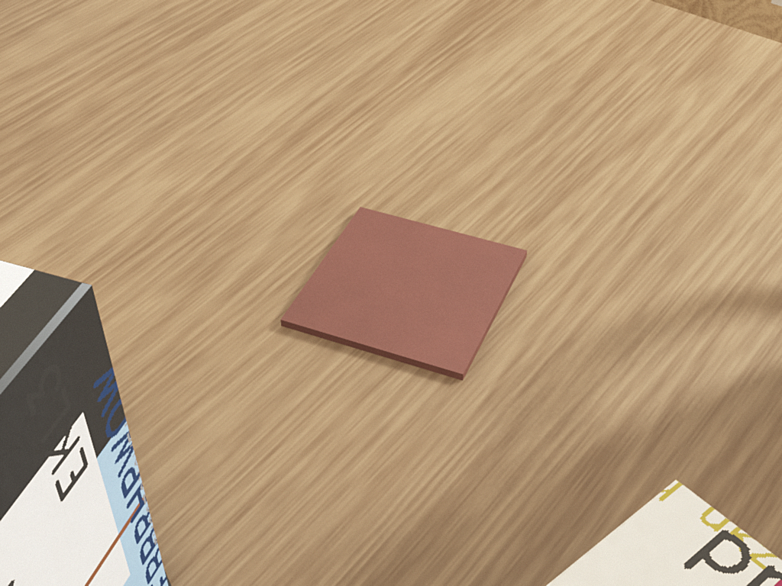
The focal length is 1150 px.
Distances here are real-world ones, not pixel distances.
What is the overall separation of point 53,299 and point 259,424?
0.166m

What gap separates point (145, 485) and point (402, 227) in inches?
4.68

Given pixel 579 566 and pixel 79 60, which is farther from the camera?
pixel 79 60

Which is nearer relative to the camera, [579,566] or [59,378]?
[59,378]

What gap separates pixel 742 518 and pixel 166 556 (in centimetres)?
14.2

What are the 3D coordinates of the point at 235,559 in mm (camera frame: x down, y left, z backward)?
(64, 37, -278)

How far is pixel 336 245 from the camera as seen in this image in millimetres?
359

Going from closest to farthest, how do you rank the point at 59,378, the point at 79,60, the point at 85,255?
the point at 59,378, the point at 85,255, the point at 79,60

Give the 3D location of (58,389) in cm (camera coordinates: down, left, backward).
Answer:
(1.2, 4.3, -14.8)

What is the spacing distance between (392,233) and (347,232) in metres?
0.014

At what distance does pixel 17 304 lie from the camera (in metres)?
0.146

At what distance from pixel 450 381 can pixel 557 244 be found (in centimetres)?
6.8

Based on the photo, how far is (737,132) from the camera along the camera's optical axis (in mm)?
405

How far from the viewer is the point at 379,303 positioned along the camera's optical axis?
1.113ft

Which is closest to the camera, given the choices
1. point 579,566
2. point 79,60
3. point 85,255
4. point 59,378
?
point 59,378

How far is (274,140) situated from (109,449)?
25.1 centimetres

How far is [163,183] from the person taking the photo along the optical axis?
0.387m

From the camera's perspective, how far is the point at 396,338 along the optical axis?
32.9cm

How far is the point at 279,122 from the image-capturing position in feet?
1.352

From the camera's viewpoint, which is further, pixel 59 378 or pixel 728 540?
pixel 728 540

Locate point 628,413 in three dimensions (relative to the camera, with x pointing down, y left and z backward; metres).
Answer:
(0.033, -0.064, -0.310)

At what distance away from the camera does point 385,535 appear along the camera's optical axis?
11.13 inches

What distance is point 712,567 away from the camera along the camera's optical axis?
0.796 feet
